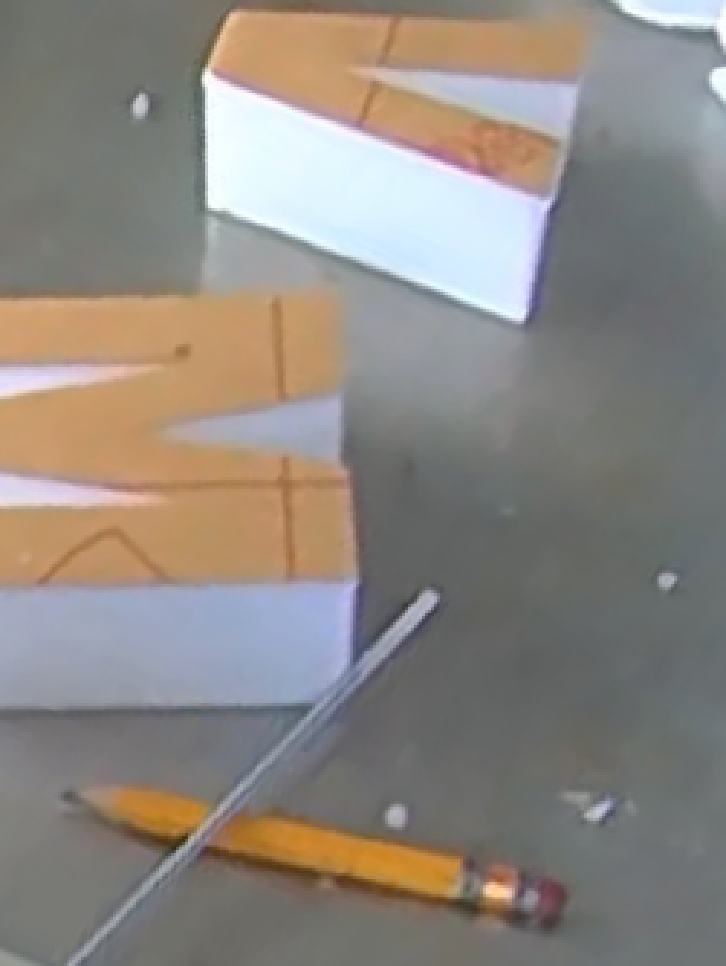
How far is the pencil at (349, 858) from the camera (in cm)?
41.3
